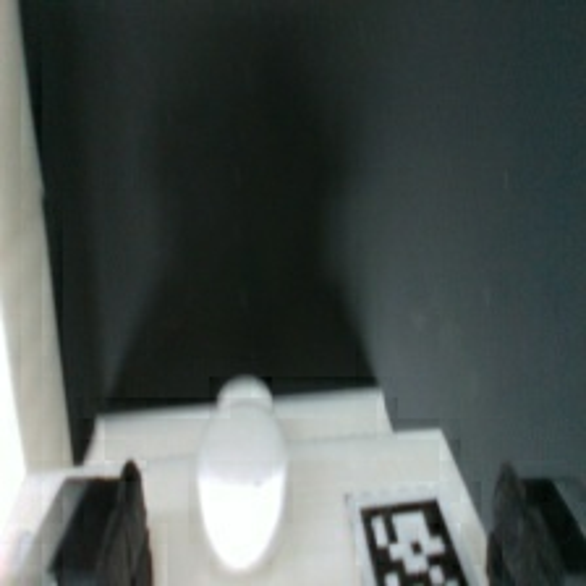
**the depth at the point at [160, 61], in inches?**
5.4

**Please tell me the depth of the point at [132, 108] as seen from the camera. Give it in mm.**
138

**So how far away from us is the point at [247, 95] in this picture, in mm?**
142

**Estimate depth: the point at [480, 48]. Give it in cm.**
14.8

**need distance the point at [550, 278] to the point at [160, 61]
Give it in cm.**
16.0

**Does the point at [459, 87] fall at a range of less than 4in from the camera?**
no

